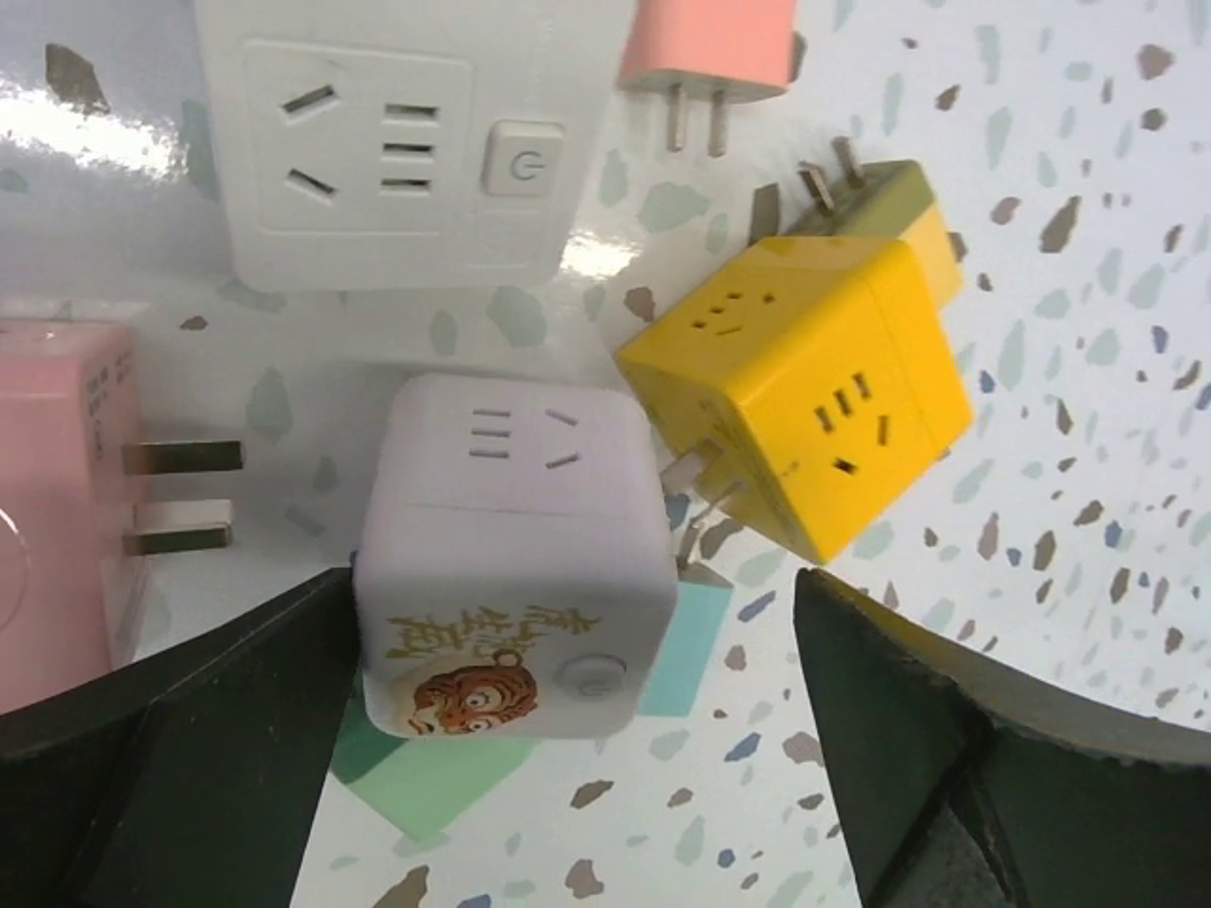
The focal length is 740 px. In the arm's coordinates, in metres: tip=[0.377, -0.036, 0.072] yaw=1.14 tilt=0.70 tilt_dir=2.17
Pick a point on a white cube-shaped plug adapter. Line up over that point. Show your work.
White cube-shaped plug adapter: at (515, 576)
Going straight down, the gripper lands at: (577, 581)
Error right in the image ~ -0.020 m
Error up in the image ~ 0.015 m
Image right, in the arm's axes = (cos(yaw), sin(yaw)) = (cos(1.14), sin(1.14)) = (0.418, 0.909)
Image up, in the arm's axes = (-sin(yaw), cos(yaw)) = (-0.909, 0.418)
Move = error right * image right + error up * image up = -0.020 * (0.418, 0.909) + 0.015 * (-0.909, 0.418) = (-0.022, -0.012) m
Target = tip + move = (0.377, -0.036) + (-0.022, -0.012) = (0.355, -0.048) m
Distance to move = sqrt((-0.022)**2 + (-0.012)**2) = 0.025 m
Lined up already (within 0.02 m)? 0.025 >= 0.02, so no
